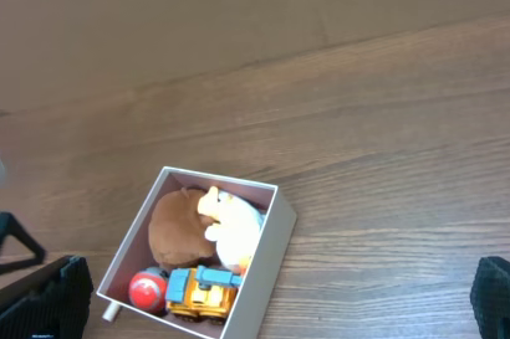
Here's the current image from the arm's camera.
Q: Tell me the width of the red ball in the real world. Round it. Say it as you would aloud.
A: Five centimetres.
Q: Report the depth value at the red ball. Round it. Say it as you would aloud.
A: Fifty-two centimetres.
